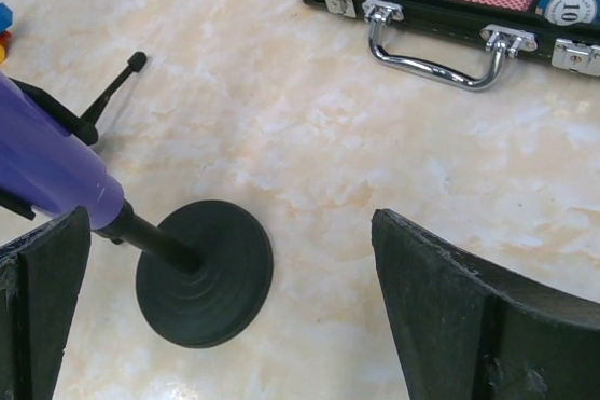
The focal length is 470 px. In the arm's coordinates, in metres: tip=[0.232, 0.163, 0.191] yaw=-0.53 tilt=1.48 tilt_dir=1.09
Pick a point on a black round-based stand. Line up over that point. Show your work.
Black round-based stand: pixel (206, 264)
Going straight down, the gripper lands at: (354, 340)
Gap right in the image ≈ -0.097 m
Gap up in the image ≈ 0.057 m
Image right, in the arm's axes = (cos(yaw), sin(yaw)) = (cos(-0.53), sin(-0.53)) = (0.863, -0.506)
Image up, in the arm's axes = (-sin(yaw), cos(yaw)) = (0.506, 0.863)
Move = gap right · image right + gap up · image up = -0.097 · (0.863, -0.506) + 0.057 · (0.506, 0.863) = (-0.055, 0.098) m
Target = tip + move = (0.232, 0.163) + (-0.055, 0.098) = (0.177, 0.261) m
Length of the move = √((-0.055)² + 0.098²) = 0.112 m
Lined up before moving (within 0.02 m)? 0.112 ≥ 0.02, so no
